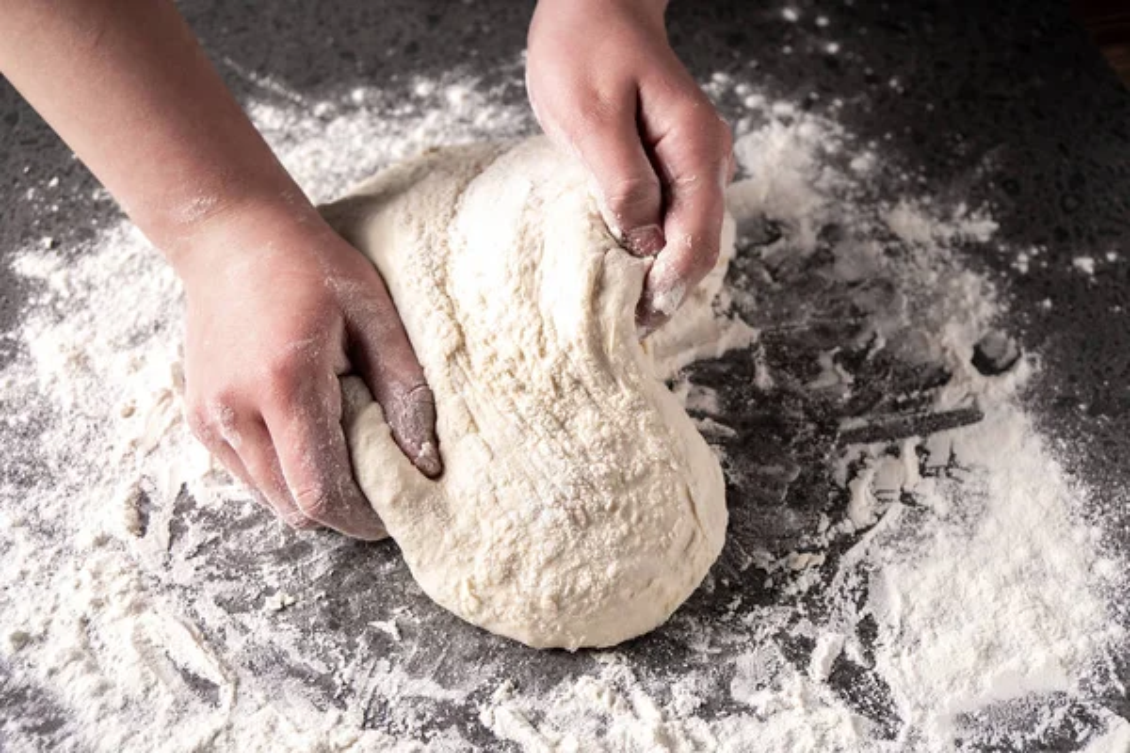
Looking at the surface at (784, 503) and the surface at (392, 49), what sits nearer the lens is the surface at (784, 503).
Looking at the dough seen at (530, 403) and the surface at (835, 292), what sits nearer the lens is the dough seen at (530, 403).
Relative to the camera, the surface at (1034, 176) sits at a depth of 89.6 cm.
From the surface at (784, 503) to the dough seen at (530, 403) it is 13.4 cm.
As the crow flies, the surface at (1034, 176) to the surface at (392, 49) is 35.9 cm.
